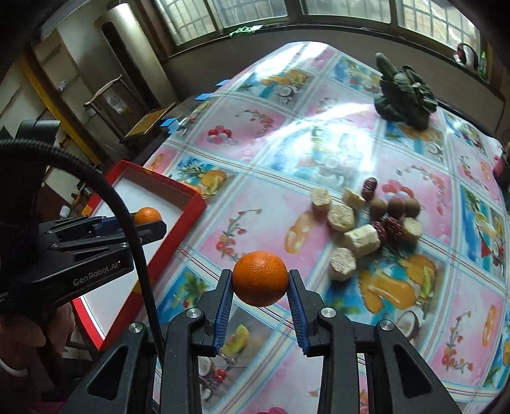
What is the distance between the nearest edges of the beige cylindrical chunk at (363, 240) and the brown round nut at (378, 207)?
2.3 cm.

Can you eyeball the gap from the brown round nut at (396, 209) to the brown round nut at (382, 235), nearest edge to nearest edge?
1.8 cm.

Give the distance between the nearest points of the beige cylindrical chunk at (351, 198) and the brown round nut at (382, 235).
2.0 cm.

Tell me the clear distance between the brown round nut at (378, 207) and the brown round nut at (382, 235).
1.0 cm.

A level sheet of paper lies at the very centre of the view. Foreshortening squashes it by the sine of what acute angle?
54°.

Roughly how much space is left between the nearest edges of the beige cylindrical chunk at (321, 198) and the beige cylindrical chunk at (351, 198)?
1.4 cm.

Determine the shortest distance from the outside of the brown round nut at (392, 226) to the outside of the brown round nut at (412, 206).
1.8 cm.

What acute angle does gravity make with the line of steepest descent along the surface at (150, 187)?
87°.

